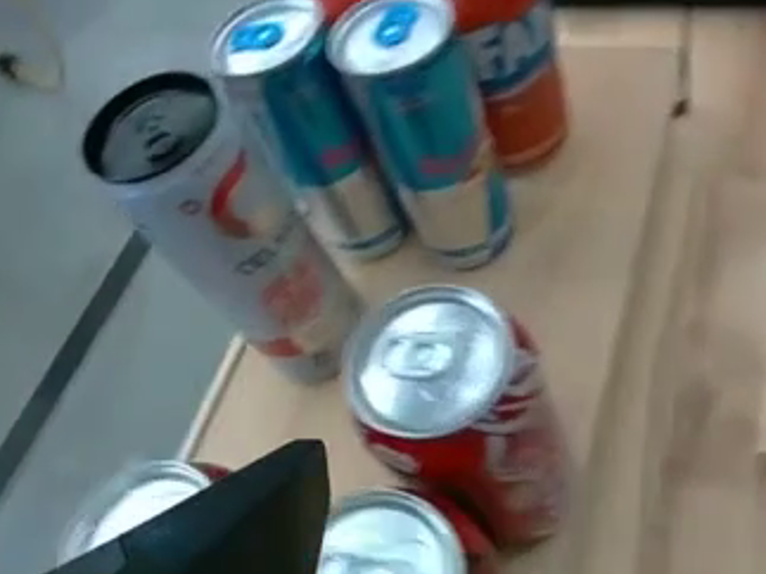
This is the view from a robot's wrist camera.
The real width of the Coca-Cola can at (454,413) is roughly 59mm.
Measured along its longest side, the Coca-Cola can at (454,413) is about 90mm.
